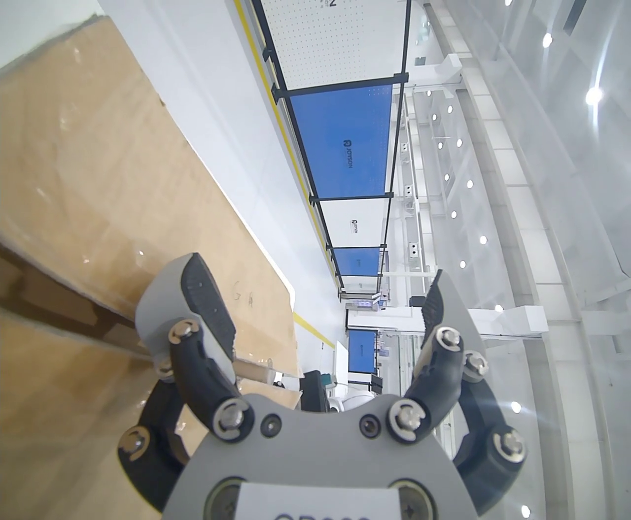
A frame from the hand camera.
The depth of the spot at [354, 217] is 11.8 ft.
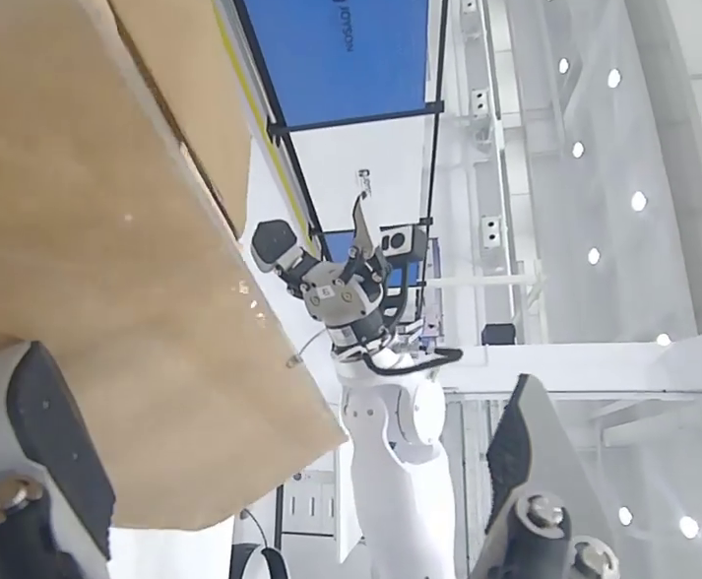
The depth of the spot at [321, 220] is 14.0 ft.
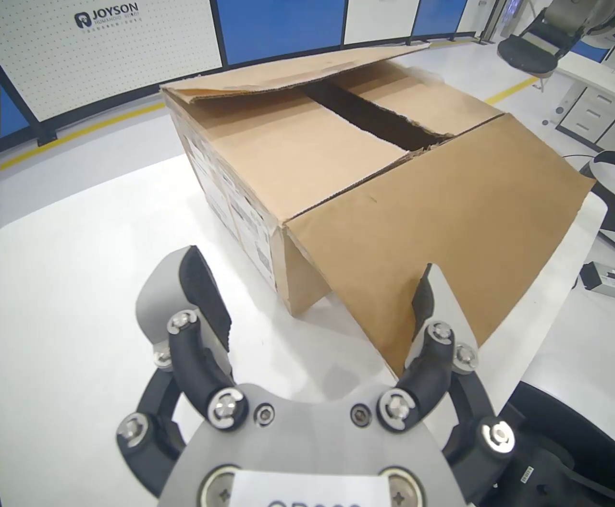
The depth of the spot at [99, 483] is 0.6 ft.
